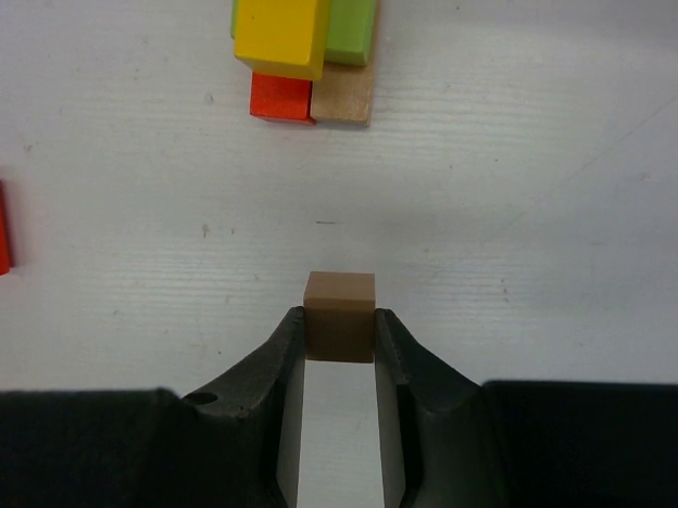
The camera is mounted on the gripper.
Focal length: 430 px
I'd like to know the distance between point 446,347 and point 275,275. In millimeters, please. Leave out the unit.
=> 96
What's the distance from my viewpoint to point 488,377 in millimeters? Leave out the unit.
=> 220
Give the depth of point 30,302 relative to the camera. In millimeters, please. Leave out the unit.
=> 242
